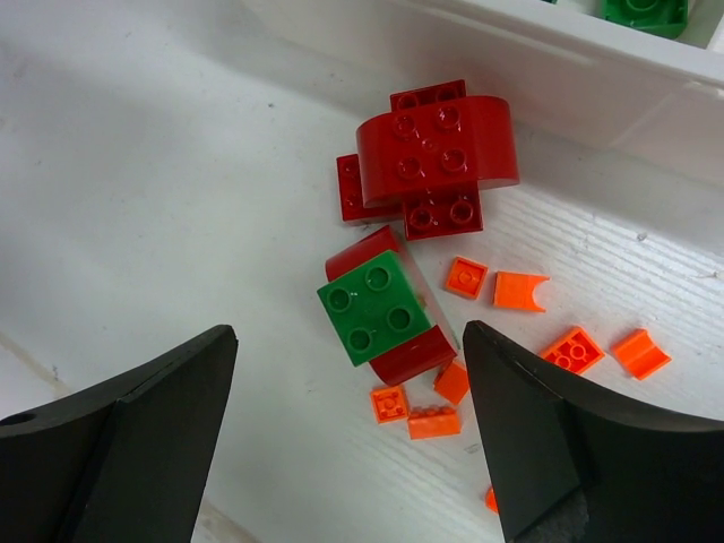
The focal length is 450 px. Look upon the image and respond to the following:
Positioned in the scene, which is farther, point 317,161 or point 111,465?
point 317,161

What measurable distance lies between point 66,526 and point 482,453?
0.594 feet

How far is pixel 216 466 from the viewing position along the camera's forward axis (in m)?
0.24

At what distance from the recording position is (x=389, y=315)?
0.509ft

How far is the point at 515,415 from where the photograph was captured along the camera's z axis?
3.91 inches

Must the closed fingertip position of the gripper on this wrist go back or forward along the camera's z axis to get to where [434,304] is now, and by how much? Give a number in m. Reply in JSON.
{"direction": "forward", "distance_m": 0.052}

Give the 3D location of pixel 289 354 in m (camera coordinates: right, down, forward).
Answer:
(-0.040, 0.042, 0.236)

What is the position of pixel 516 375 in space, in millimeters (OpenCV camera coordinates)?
(33, 22, 97)

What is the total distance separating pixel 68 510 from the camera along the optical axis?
0.07 metres

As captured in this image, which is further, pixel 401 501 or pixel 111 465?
pixel 401 501

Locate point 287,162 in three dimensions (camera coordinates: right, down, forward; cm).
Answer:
(-4.1, -6.0, 24.0)

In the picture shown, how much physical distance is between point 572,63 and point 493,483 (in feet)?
0.41

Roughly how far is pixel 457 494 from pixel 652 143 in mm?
175

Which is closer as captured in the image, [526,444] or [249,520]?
[526,444]

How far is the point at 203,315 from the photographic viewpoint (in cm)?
24.9

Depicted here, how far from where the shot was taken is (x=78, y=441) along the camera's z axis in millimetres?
69

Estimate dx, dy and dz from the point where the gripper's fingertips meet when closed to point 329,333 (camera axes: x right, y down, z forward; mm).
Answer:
(-13, 11, 82)

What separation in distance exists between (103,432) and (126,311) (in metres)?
0.21

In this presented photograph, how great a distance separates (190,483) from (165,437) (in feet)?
0.07

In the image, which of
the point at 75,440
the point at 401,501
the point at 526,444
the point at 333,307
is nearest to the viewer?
the point at 75,440

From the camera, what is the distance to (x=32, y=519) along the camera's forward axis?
6.2 centimetres

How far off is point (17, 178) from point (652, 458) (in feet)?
1.18

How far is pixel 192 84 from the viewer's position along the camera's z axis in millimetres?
257

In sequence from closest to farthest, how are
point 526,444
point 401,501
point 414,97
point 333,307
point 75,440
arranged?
point 75,440 → point 526,444 → point 333,307 → point 414,97 → point 401,501

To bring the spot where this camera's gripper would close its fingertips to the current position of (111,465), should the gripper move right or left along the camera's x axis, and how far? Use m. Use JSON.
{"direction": "left", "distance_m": 0.039}

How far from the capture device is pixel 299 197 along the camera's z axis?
0.781ft

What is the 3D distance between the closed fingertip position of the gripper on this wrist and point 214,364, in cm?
4.4
